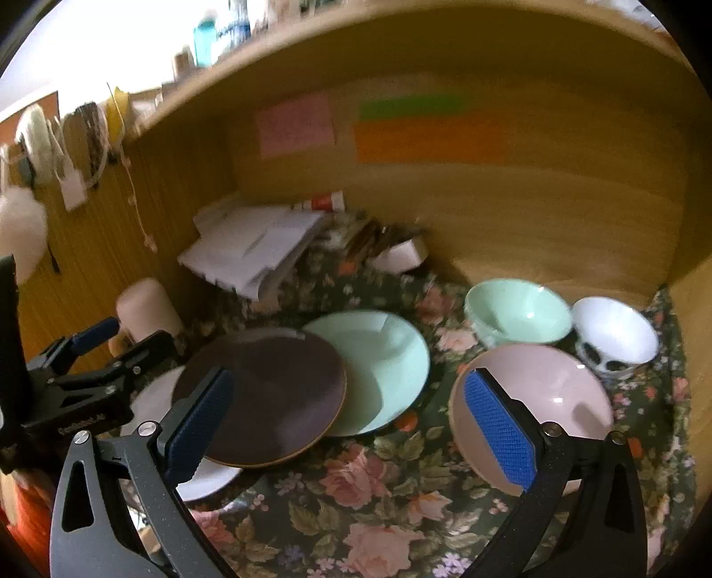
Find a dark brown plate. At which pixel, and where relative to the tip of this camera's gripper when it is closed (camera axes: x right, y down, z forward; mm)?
(263,395), offset (-99, 78, 162)

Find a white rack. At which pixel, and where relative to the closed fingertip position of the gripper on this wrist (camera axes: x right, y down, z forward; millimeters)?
[253, 248], offset (-121, -95, 201)

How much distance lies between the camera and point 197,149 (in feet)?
1.256

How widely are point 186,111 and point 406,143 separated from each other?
0.281 meters

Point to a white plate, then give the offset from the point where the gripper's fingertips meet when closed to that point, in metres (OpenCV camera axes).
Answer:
(151, 400), offset (-0.266, 0.105, 0.151)

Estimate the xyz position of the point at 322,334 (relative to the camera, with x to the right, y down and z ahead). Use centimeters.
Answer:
(-3.6, 5.2, 37.0)

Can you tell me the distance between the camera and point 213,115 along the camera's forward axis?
0.324 meters

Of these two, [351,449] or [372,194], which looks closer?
[351,449]

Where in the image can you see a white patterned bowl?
(613, 334)

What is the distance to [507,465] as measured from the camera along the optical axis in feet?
0.215

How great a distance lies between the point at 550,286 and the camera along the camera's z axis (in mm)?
335

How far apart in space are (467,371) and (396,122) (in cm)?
31.2

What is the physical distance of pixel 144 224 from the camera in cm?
32.6

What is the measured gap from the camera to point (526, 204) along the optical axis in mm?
294

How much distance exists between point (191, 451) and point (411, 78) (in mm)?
399

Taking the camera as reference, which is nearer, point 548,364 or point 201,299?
point 548,364

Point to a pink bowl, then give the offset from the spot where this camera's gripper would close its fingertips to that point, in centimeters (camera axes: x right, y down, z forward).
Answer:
(534, 400), offset (18.7, 7.0, 8.9)

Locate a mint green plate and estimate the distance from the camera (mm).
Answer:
[382, 369], 313 mm

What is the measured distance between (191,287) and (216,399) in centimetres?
39.6

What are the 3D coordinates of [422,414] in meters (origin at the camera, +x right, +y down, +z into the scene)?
(0.074, 0.120, 0.252)

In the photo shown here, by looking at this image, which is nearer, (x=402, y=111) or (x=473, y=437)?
(x=473, y=437)

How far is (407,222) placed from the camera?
15.45 inches

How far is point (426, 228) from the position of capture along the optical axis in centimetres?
38.6
